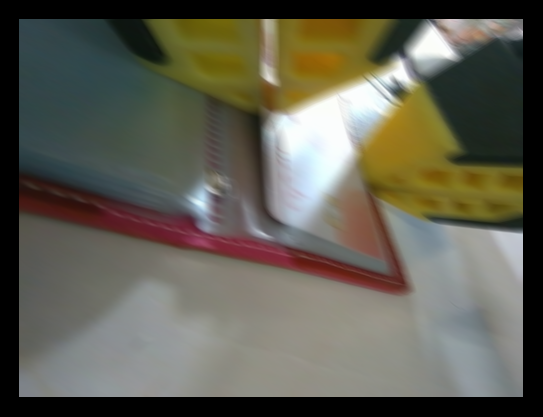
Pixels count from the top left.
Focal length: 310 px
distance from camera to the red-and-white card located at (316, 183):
9.6cm
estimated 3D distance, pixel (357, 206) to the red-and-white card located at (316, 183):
2.2cm
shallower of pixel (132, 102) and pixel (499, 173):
Pixel (132, 102)
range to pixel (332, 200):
9.7cm
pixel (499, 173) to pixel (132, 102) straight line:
10.9cm
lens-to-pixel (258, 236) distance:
6.9cm
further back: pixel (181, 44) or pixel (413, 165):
Pixel (413, 165)
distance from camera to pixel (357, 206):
10.9cm
